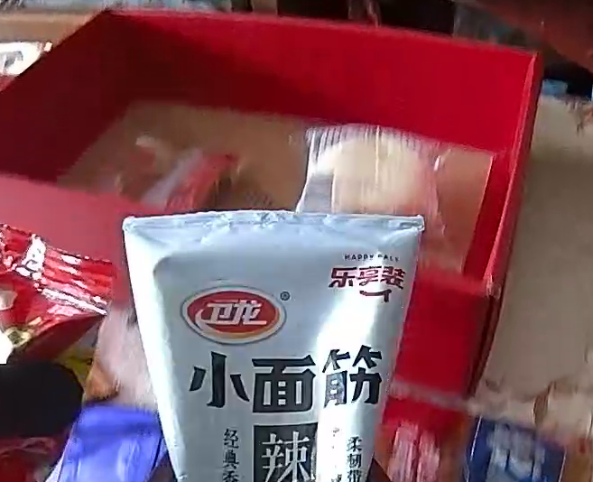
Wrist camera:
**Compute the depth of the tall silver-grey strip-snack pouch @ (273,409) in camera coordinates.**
0.108 m

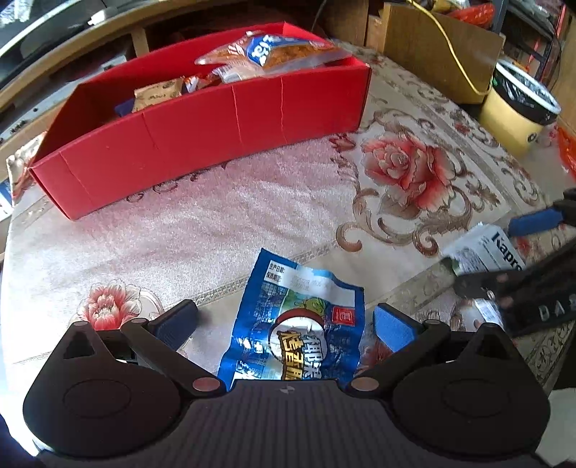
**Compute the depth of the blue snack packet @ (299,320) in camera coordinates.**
0.132 m

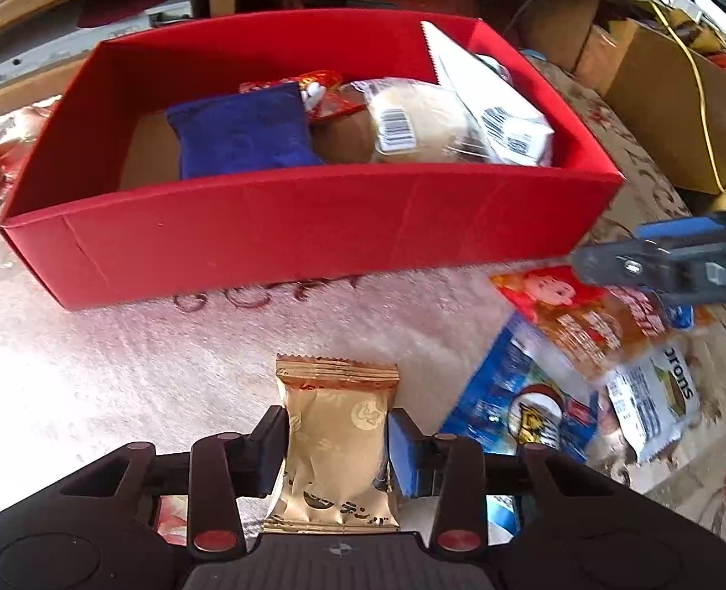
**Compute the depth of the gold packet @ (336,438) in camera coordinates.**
0.142 m

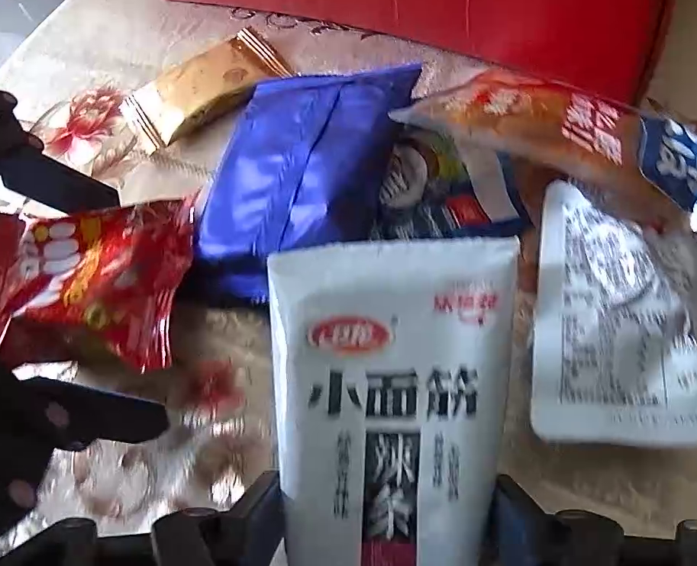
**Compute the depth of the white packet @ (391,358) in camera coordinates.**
0.126 m

